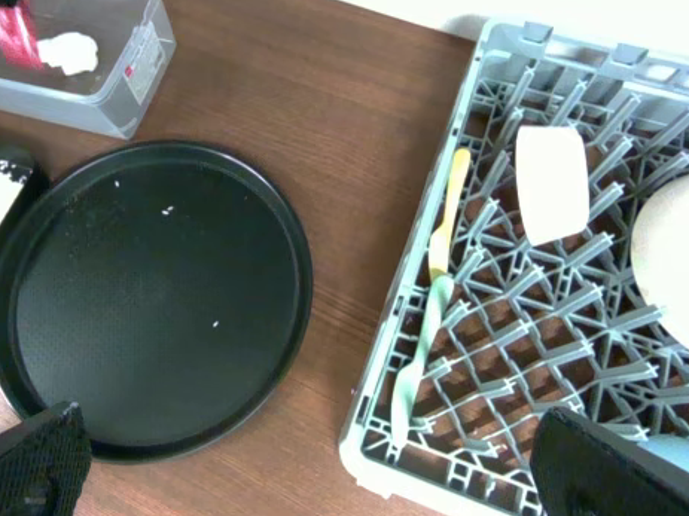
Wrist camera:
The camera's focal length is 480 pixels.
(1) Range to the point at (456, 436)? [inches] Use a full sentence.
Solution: The point at (456, 436) is at a depth of 18.7 inches.
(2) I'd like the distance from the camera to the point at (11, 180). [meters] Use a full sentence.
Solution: In this image, the depth of the point at (11, 180) is roughly 0.572 meters.
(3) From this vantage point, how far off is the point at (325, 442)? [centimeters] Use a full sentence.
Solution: In this image, the depth of the point at (325, 442) is roughly 48.1 centimeters.
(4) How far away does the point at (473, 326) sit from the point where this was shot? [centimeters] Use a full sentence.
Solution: The depth of the point at (473, 326) is 51.1 centimeters.
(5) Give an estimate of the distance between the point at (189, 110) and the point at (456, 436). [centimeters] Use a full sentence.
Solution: The distance from the point at (189, 110) to the point at (456, 436) is 49.4 centimeters.
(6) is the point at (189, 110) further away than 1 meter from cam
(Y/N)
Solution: N
